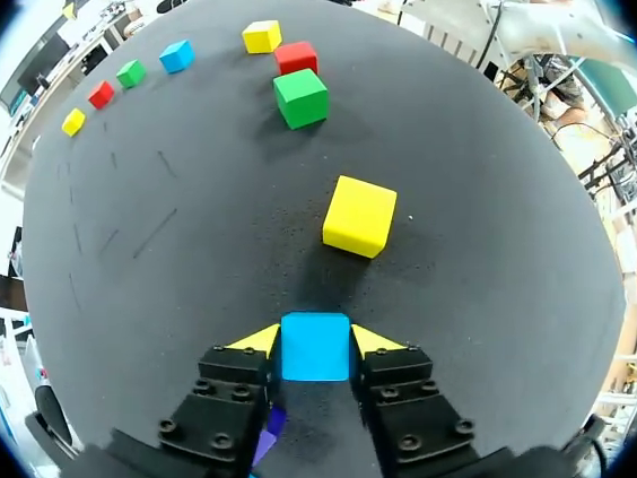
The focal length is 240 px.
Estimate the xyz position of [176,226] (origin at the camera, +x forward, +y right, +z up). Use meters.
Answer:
(0.145, -0.099, 0.009)

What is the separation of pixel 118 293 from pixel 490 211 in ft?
0.948

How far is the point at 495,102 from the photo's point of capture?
0.556ft

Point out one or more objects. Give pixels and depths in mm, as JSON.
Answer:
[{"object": "yellow cube", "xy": [359, 216], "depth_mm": 109}, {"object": "green cube", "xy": [300, 97], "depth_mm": 134}, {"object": "blue cube", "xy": [315, 346], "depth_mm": 99}, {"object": "red cube", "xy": [295, 57], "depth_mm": 146}]

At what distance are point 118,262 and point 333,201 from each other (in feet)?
0.572

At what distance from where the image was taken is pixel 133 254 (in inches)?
5.56

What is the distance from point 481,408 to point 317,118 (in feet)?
0.794

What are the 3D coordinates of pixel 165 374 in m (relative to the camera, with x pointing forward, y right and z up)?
(0.118, -0.104, -0.093)

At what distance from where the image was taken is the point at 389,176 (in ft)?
0.485

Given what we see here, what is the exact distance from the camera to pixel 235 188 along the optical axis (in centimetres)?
15.0

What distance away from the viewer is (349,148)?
0.155 metres

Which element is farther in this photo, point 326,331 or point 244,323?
point 244,323

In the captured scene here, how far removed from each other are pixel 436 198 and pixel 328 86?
0.421ft

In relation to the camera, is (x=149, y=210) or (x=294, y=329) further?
(x=149, y=210)

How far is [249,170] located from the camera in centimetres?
15.3

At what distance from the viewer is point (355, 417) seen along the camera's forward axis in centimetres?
11.0

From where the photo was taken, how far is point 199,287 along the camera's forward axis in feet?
0.440

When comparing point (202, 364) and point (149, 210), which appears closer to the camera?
point (202, 364)
